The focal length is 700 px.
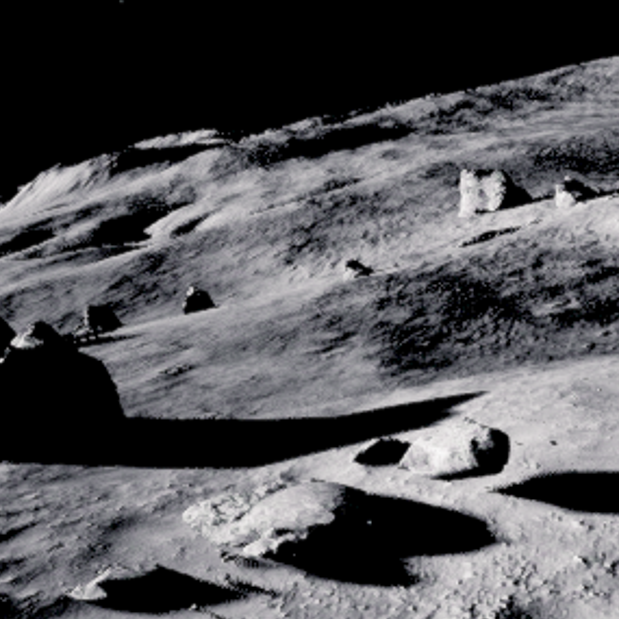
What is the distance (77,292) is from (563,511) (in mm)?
73551

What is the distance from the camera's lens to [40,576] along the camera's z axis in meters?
5.98

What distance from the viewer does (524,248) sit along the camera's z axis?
112 feet

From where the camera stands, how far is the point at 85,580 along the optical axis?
5.86m

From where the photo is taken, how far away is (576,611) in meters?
4.94

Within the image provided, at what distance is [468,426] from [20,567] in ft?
13.4

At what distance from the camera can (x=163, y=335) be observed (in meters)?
25.0

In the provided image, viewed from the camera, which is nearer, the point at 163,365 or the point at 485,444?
the point at 485,444

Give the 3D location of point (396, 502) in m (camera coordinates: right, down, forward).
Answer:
(0.72, 1.76, 7.26)

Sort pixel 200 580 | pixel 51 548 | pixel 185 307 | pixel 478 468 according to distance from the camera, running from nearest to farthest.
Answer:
pixel 200 580 < pixel 478 468 < pixel 51 548 < pixel 185 307

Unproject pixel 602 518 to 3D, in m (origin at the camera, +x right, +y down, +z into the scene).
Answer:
(2.12, 1.51, 6.19)

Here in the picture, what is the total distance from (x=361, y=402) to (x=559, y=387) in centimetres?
379

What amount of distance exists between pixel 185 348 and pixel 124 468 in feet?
39.5

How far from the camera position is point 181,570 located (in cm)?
606

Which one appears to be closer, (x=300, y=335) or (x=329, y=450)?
(x=329, y=450)

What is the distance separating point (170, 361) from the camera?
2009 centimetres

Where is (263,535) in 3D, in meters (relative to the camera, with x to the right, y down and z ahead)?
(-0.46, 1.85, 6.29)

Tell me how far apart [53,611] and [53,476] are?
14.5ft

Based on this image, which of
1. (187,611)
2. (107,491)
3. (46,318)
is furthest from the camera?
(46,318)

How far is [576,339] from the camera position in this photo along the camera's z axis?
1772 centimetres

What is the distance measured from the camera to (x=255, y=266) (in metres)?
73.4

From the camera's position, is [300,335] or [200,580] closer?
[200,580]

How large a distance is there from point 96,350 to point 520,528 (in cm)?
2034
